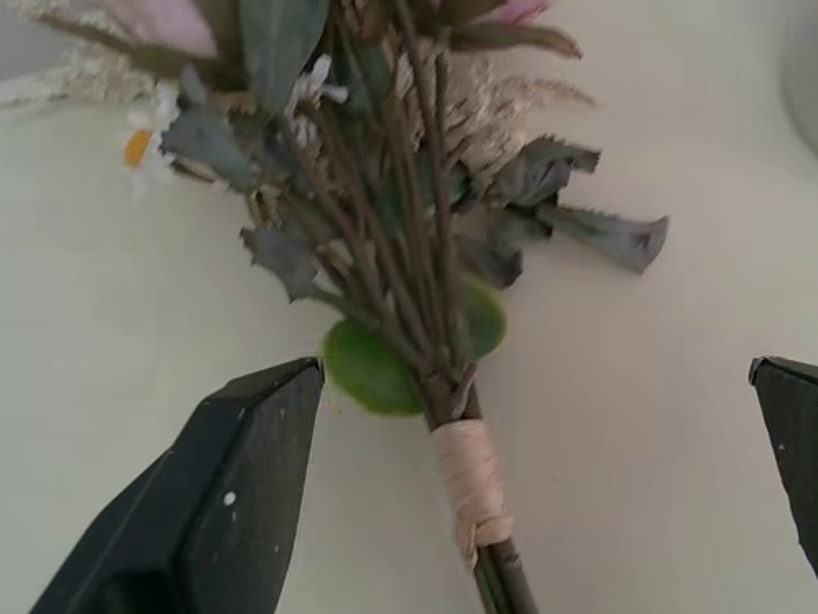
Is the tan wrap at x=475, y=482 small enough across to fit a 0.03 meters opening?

Yes

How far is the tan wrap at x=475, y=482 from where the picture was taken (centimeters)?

14.3 centimeters

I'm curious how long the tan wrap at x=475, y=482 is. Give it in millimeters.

27 millimeters

